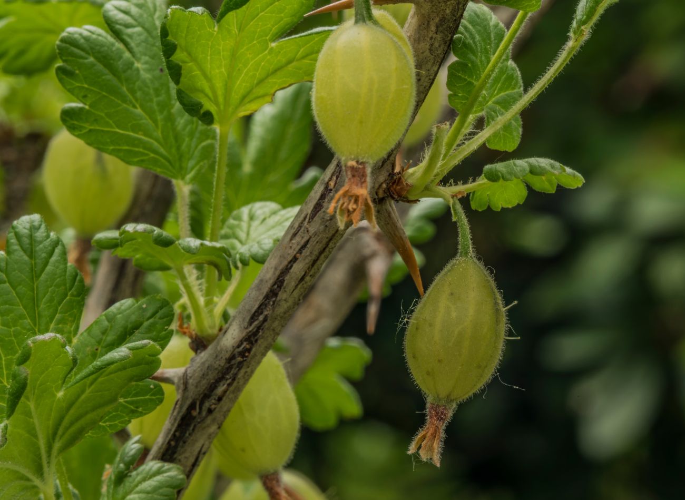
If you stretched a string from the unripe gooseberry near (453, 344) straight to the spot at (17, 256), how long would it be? It comes to 5.8cm.
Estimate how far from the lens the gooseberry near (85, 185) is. 23.6cm.
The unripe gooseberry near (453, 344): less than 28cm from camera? Yes
